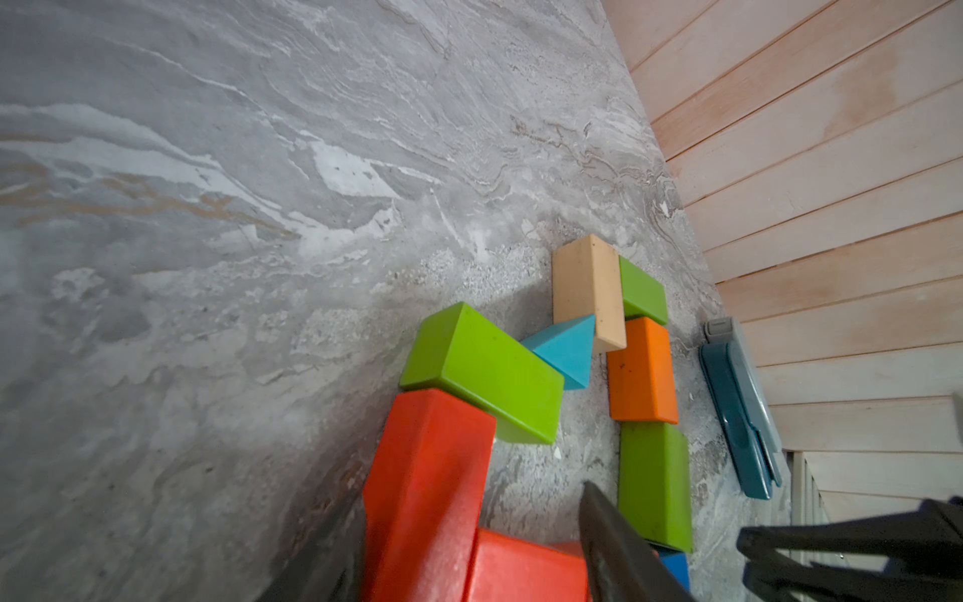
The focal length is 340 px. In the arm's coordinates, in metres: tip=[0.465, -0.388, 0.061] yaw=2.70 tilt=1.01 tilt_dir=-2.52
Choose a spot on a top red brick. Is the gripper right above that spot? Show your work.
Top red brick: at (427, 469)
Going straight down, the gripper lands at: (460, 496)
Error right in the image ≈ -0.011 m
Error up in the image ≈ 0.008 m
Image right, in the arm's axes = (cos(yaw), sin(yaw)) = (cos(2.70), sin(2.70)) = (-0.904, 0.427)
Image up, in the arm's axes = (-sin(yaw), cos(yaw)) = (-0.427, -0.904)
Move = error right × image right + error up × image up = -0.011 × (-0.904, 0.427) + 0.008 × (-0.427, -0.904) = (0.007, -0.012) m
Target = tip + move = (0.465, -0.388) + (0.007, -0.012) = (0.472, -0.400) m
Distance to move = √(0.007² + (-0.012)²) = 0.014 m
Lined up (within 0.02 m)? 0.014 < 0.02, so yes
